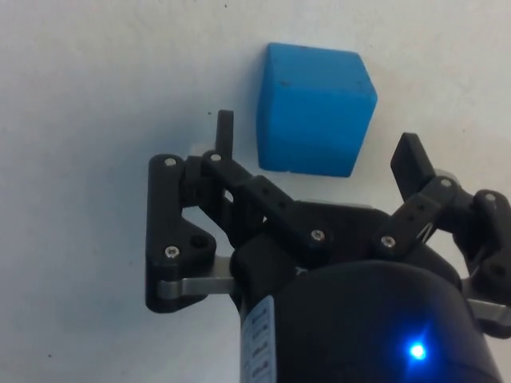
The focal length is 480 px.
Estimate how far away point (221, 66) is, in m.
0.270
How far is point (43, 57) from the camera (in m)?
0.263
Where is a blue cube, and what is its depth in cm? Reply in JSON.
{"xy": [314, 108], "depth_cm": 23.2}
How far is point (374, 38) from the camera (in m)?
0.264
